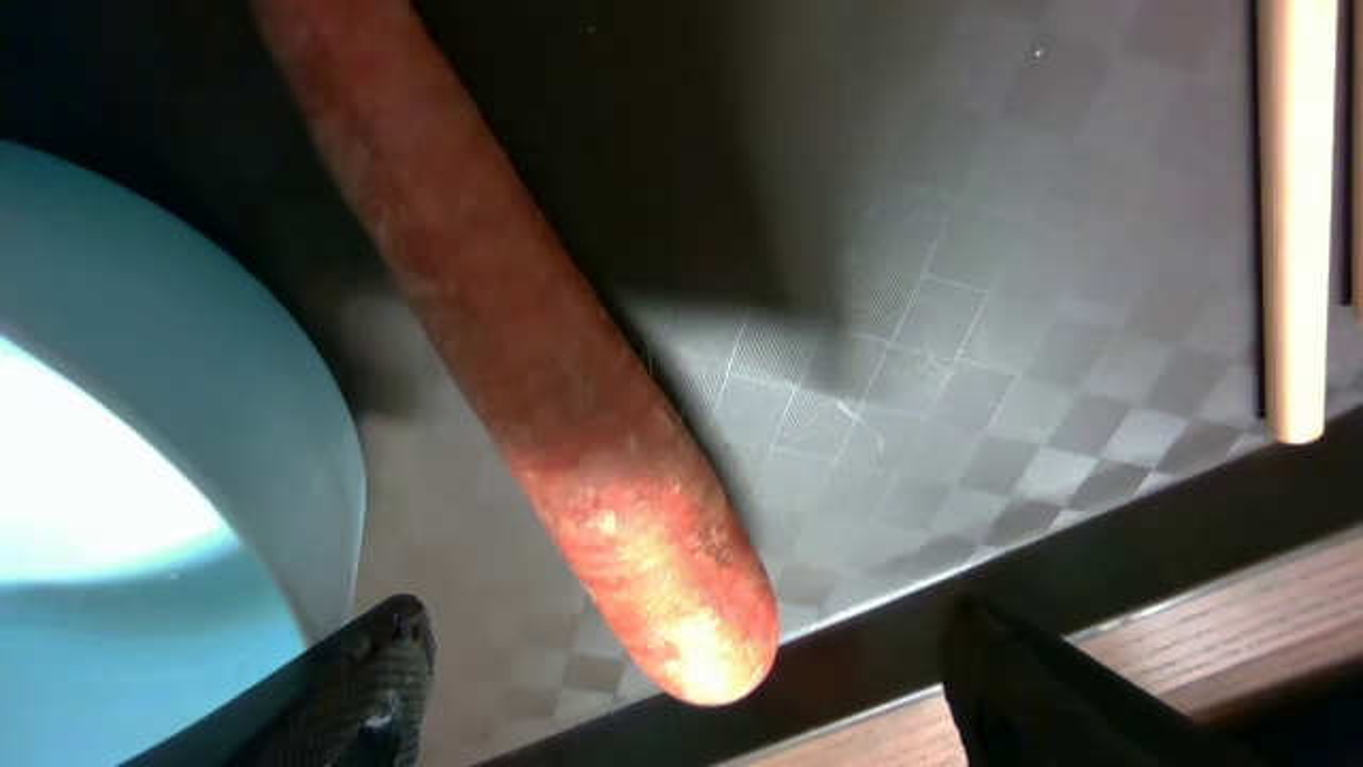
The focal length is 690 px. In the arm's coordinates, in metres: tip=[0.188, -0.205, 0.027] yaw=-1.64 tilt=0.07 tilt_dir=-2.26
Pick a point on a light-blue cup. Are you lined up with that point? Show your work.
Light-blue cup: at (186, 514)
Spot straight below the gripper: (676, 582)
Gap right in the picture ≈ -0.090 m
Gap up in the picture ≈ -0.007 m (as if seen from straight overhead; perspective puts the point's pixel above the landing spot)
Picture right, in the arm's axes = (cos(yaw), sin(yaw)) = (cos(-1.64), sin(-1.64)) = (-0.069, -0.998)
Picture up, in the arm's axes = (-sin(yaw), cos(yaw)) = (0.998, -0.069)
Move = gap right * picture right + gap up * picture up = -0.090 * (-0.069, -0.998) + (-0.007) * (0.998, -0.069) = (-0.001, 0.090) m
Target = tip + move = (0.188, -0.205) + (-0.001, 0.090) = (0.187, -0.115) m
Distance to move = sqrt((-0.001)^2 + 0.090^2) = 0.090 m
Lined up (within 0.02 m)? 0.090 >= 0.02, so no
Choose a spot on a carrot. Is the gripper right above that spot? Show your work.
Carrot: at (608, 465)
Spot straight below the gripper: (676, 582)
Gap right in the picture ≈ -0.009 m
Gap up in the picture ≈ 0.020 m
Picture right, in the arm's axes = (cos(yaw), sin(yaw)) = (cos(-1.64), sin(-1.64)) = (-0.069, -0.998)
Picture up, in the arm's axes = (-sin(yaw), cos(yaw)) = (0.998, -0.069)
Move = gap right * picture right + gap up * picture up = -0.009 * (-0.069, -0.998) + 0.020 * (0.998, -0.069) = (0.021, 0.008) m
Target = tip + move = (0.188, -0.205) + (0.021, 0.008) = (0.209, -0.197) m
Distance to move = sqrt(0.021^2 + 0.008^2) = 0.022 m
Lined up (within 0.02 m)? 0.022 >= 0.02, so no
